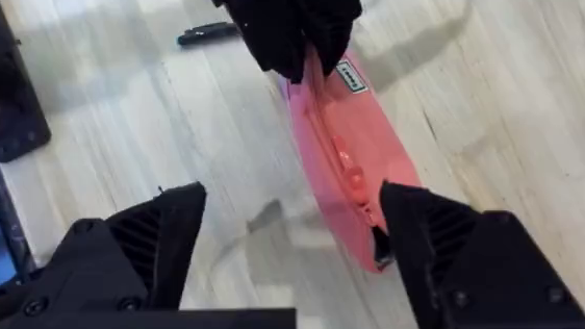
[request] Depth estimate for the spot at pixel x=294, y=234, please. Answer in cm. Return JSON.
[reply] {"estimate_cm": 39.3}
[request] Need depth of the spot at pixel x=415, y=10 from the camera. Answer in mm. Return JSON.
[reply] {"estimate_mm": 393}
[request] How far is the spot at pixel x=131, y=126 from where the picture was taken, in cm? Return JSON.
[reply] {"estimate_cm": 41.8}
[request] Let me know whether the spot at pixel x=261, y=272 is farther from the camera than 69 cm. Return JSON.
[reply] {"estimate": false}
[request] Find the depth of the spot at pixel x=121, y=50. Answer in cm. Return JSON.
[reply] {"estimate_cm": 42.5}
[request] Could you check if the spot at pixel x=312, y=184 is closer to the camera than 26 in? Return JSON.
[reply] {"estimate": true}
